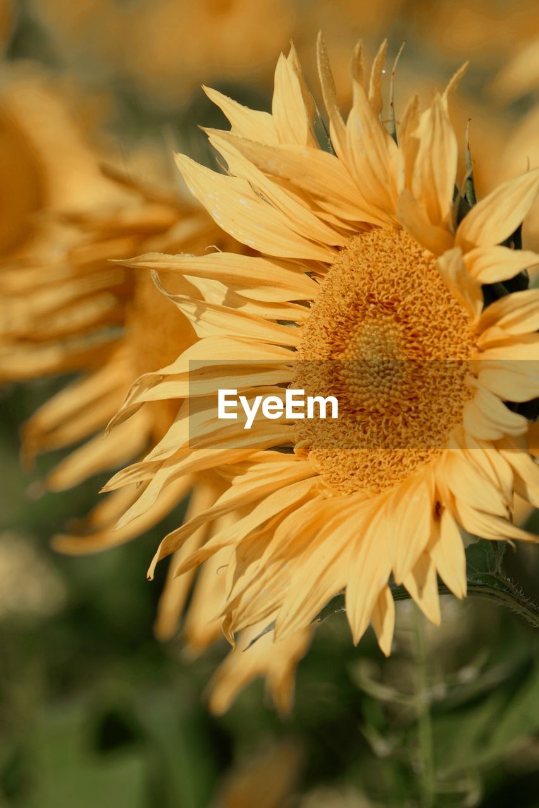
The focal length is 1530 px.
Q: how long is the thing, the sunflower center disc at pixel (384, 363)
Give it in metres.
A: 0.120 metres
